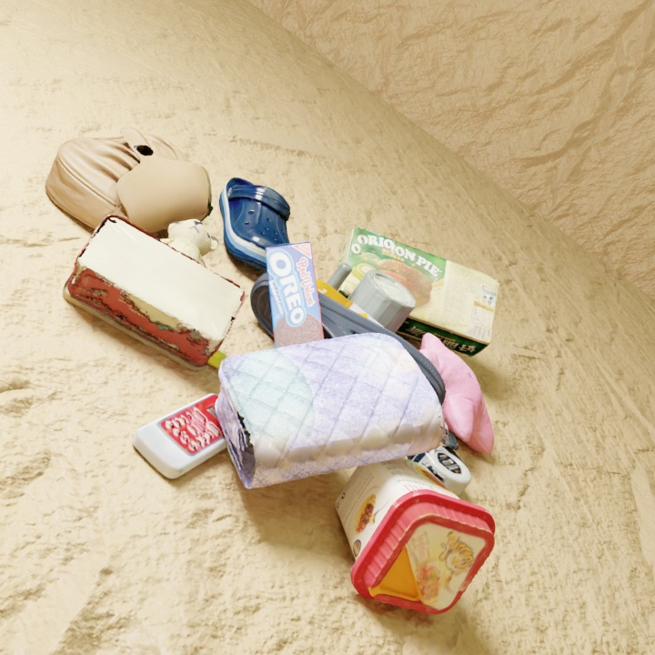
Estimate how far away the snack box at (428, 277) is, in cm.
122.4
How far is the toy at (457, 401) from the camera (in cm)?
110.7
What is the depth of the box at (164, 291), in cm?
85.6
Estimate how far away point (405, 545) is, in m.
0.72
